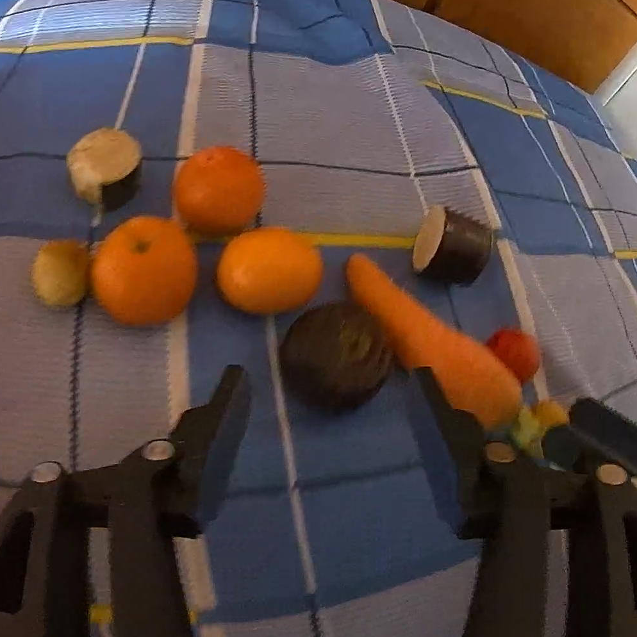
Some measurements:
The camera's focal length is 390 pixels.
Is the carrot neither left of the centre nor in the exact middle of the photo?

Yes

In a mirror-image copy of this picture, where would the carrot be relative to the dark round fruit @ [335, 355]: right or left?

Left

